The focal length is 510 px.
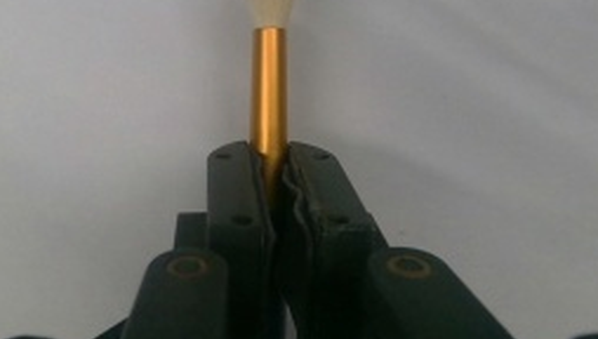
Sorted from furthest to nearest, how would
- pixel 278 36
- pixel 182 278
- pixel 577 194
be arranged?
pixel 577 194 > pixel 278 36 > pixel 182 278

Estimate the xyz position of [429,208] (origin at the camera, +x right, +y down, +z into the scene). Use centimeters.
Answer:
(3.0, 0.9, 12.5)

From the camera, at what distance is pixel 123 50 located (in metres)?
0.116

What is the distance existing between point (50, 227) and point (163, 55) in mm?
49

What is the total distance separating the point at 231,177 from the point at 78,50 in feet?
0.189

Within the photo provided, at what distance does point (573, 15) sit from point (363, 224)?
85 millimetres

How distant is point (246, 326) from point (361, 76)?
68mm

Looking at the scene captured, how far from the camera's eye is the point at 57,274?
4.62 inches

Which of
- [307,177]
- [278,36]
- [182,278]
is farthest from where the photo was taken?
[278,36]

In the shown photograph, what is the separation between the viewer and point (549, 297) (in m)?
0.129

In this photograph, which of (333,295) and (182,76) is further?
(182,76)

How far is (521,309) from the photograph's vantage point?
0.129 m

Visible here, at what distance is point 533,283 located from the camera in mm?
128

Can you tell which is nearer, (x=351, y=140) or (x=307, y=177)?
(x=307, y=177)

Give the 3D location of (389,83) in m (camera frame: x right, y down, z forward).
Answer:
(0.020, -0.020, 0.122)

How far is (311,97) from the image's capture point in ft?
0.396

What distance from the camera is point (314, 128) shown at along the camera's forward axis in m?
0.121

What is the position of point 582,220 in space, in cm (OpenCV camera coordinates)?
(6.5, 1.1, 12.8)

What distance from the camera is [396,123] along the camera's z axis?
123 mm

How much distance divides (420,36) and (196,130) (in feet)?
0.184

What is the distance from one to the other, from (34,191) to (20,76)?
0.028m

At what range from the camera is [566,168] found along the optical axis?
127mm
